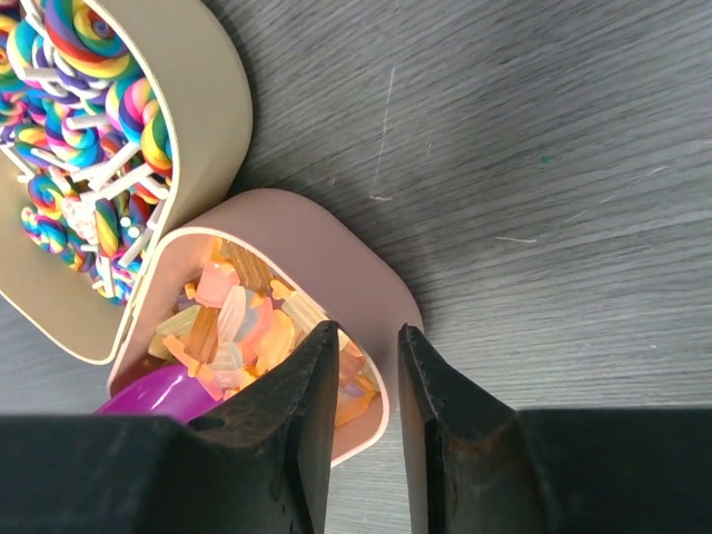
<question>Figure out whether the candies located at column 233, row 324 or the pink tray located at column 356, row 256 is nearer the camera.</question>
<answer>the pink tray</answer>
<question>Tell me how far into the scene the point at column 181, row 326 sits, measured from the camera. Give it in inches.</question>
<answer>approximately 9.0 inches</answer>
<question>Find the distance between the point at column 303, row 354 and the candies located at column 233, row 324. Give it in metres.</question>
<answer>approximately 0.099 metres</answer>
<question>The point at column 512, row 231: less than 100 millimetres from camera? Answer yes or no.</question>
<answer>no</answer>
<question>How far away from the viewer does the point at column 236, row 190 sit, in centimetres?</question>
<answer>approximately 19.8 centimetres</answer>
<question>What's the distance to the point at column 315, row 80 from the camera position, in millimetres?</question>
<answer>approximately 157 millimetres</answer>
